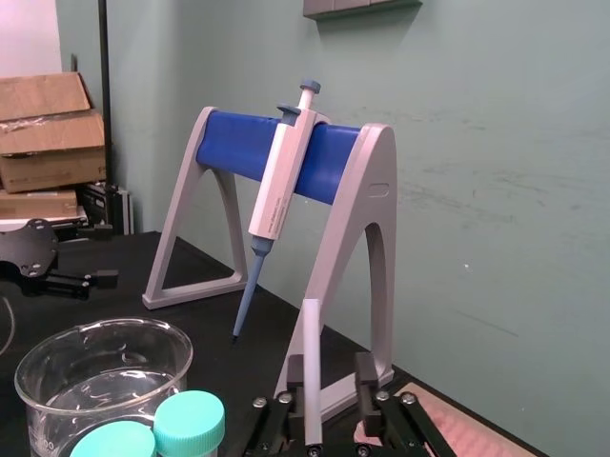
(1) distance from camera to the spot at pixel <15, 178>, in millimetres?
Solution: Roughly 1506 millimetres.
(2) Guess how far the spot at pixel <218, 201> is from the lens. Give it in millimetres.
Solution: The spot at pixel <218, 201> sits about 1171 millimetres away.
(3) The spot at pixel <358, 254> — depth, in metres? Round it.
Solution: The depth is 0.81 metres.
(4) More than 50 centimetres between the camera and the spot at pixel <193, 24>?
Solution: yep
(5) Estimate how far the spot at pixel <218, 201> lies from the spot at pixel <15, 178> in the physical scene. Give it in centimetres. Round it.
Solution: About 97 centimetres.
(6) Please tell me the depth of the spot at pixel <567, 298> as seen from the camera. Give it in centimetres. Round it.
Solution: Close to 55 centimetres.
